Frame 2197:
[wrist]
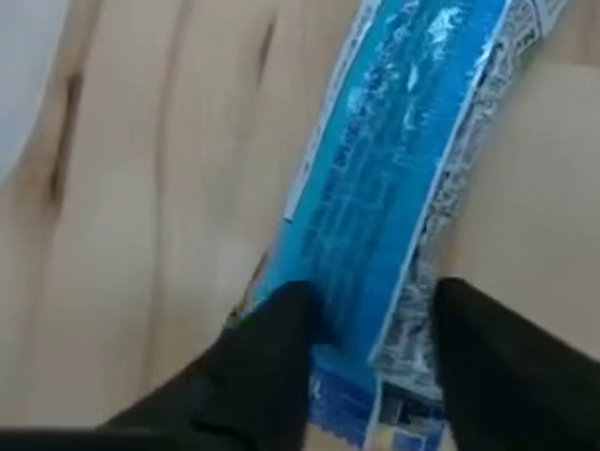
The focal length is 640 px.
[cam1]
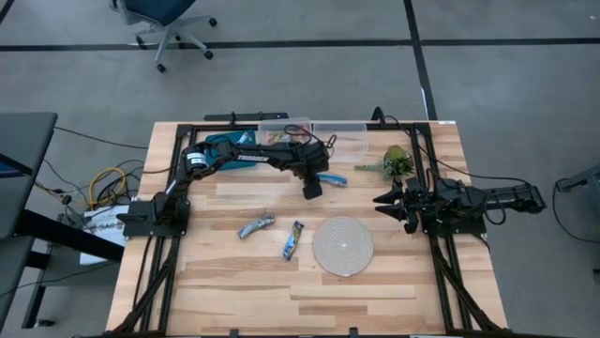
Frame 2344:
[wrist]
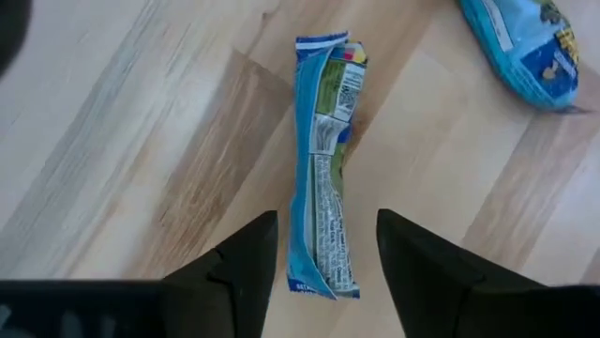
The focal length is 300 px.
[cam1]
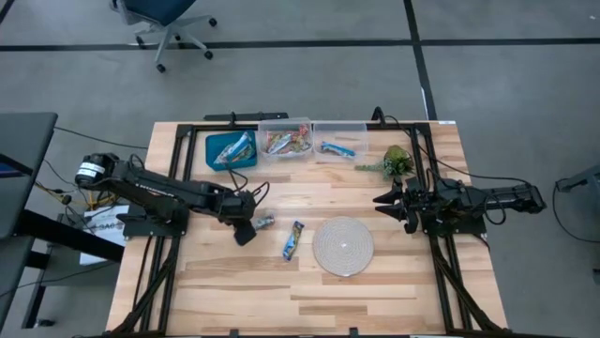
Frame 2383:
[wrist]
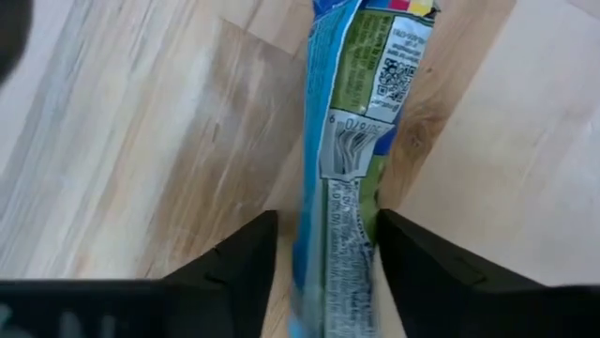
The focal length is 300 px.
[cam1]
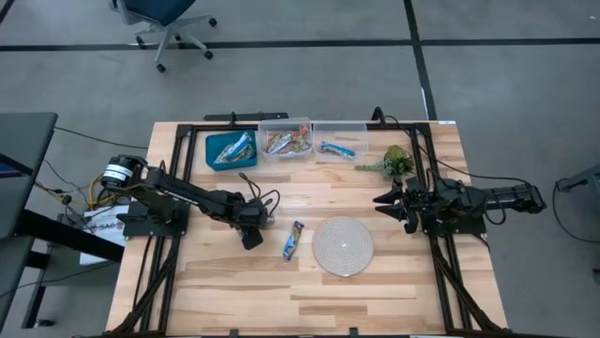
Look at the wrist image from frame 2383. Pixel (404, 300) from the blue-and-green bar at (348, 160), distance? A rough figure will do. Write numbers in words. Four centimetres
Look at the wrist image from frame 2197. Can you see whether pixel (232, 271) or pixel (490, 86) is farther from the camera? Pixel (232, 271)
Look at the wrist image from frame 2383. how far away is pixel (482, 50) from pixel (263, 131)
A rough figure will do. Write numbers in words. Eight centimetres
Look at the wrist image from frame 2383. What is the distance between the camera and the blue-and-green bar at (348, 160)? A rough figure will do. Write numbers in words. Nine centimetres
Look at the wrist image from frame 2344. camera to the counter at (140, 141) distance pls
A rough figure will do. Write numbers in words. Sixteen centimetres
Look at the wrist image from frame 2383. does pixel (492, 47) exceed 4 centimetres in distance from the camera Yes
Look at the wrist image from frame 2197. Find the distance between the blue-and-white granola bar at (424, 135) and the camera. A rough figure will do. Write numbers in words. Ten centimetres
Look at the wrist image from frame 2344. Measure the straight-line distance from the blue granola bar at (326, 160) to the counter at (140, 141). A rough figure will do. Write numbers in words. Ten centimetres
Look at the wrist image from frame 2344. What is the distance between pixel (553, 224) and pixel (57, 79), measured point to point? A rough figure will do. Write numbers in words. Thirty centimetres
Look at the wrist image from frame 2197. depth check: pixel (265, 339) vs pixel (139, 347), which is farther Pixel (139, 347)
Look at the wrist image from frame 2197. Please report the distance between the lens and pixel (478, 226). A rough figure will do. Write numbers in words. Twelve centimetres
